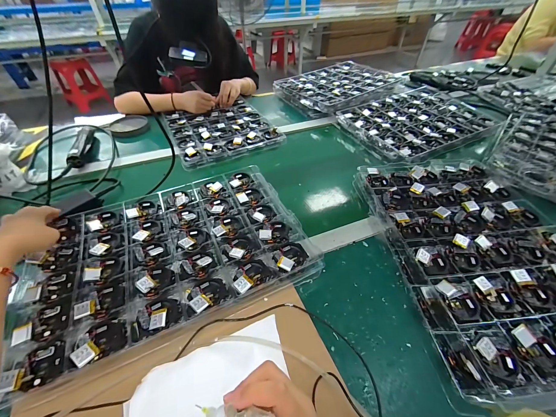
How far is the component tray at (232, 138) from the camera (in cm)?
78.2
